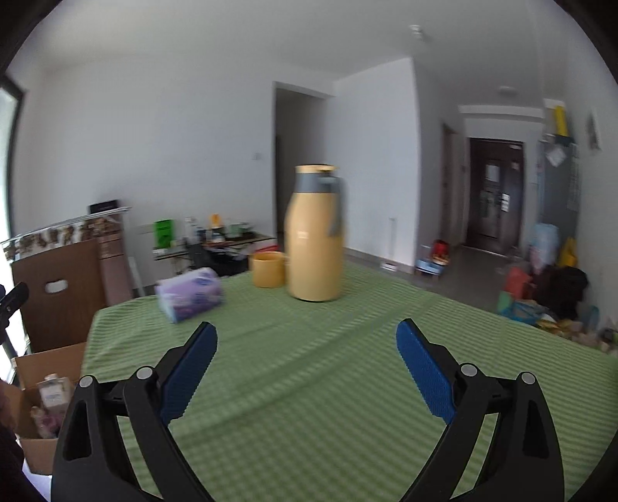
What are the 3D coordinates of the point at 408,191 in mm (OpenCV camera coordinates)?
(1193, -756, 2537)

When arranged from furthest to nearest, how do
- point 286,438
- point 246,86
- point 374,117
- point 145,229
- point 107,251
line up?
point 374,117 → point 246,86 → point 145,229 → point 107,251 → point 286,438

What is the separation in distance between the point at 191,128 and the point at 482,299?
3.518 metres

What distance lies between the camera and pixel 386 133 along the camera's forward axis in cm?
256.7

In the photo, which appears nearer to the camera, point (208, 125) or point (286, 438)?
point (286, 438)

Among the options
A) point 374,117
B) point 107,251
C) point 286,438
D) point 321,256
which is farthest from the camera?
point 374,117

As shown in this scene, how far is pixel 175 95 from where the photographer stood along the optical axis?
1.807 m

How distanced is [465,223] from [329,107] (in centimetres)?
329.8

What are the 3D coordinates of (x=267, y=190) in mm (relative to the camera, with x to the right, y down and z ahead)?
(-487, -803, 2828)

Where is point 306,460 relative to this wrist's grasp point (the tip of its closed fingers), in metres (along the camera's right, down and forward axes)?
(-0.002, 0.182, 0.055)

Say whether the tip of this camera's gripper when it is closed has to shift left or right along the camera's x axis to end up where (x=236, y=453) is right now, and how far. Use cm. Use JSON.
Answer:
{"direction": "left", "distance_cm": 7.9}

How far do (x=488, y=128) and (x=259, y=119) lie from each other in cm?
408.5

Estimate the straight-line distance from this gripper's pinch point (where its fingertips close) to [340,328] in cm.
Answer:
33.0

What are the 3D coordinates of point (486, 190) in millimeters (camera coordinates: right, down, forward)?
(3377, -1219, 3401)

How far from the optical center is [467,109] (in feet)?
9.866

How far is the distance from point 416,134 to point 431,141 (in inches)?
16.03

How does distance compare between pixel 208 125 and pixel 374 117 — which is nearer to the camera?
pixel 208 125

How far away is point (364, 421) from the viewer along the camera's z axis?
0.766ft

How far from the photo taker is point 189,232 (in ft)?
6.470

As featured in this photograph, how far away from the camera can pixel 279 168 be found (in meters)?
4.410

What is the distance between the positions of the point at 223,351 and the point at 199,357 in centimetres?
31.7

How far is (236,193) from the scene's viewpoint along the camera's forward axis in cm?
258.2

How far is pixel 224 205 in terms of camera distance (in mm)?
2524

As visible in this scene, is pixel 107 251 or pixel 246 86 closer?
pixel 107 251

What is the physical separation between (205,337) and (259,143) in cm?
290.7

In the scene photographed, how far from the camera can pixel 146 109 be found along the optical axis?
1668 mm

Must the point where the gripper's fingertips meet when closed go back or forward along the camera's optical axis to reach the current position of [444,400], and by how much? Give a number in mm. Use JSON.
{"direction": "back", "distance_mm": 67}
